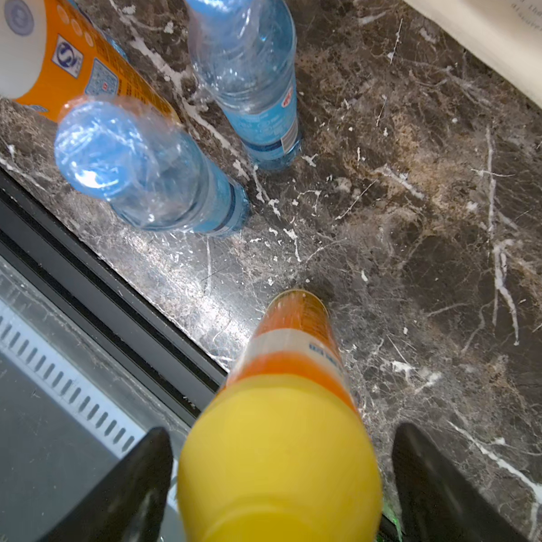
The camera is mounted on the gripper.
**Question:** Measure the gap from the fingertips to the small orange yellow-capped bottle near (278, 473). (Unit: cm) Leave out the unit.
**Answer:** 3.2

